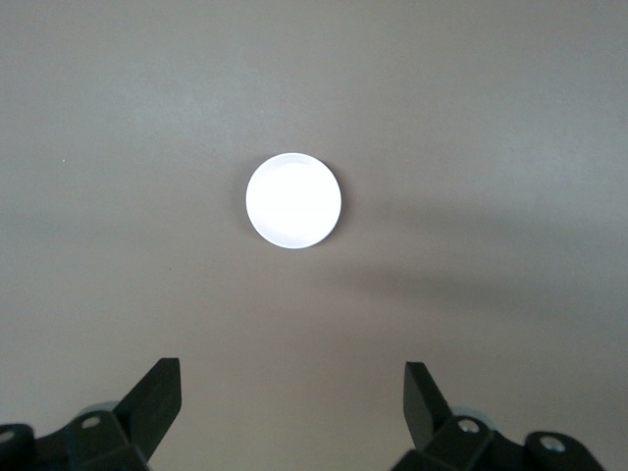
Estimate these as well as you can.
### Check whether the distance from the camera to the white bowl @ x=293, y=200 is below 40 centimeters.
No.

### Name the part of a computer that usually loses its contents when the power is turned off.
RAM

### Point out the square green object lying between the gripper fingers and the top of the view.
It's round and white, not square and green.

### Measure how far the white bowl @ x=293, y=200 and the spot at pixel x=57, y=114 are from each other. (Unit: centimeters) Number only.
34.2

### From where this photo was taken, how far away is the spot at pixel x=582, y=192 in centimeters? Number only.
49.9

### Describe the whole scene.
A plain, round white object sits on a smooth greyish-beige surface, with soft shadows to its right. Two black gripper fingers with visible screws reach in from the bottom corners. Nothing is being held.

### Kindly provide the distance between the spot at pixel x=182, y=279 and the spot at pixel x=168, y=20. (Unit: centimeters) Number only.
34.5

